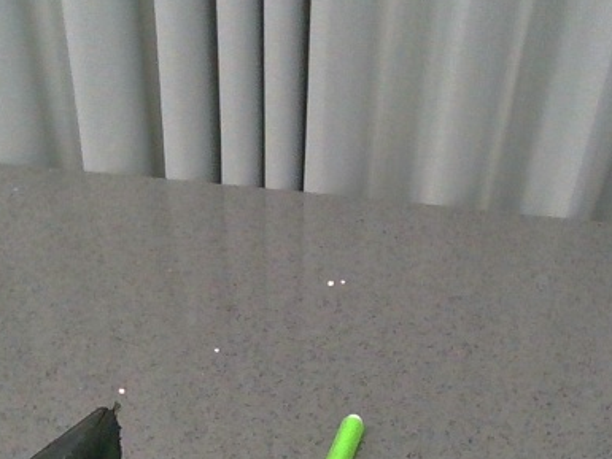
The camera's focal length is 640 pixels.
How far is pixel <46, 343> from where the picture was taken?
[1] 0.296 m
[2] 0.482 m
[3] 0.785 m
2
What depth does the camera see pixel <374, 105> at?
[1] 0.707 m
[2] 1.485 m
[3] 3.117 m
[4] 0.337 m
1
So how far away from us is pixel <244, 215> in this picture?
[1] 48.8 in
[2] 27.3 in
2
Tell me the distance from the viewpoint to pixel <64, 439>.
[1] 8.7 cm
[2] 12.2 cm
1
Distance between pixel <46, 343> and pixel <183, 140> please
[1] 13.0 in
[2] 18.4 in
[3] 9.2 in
1
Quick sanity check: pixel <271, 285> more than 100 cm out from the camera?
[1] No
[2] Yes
1
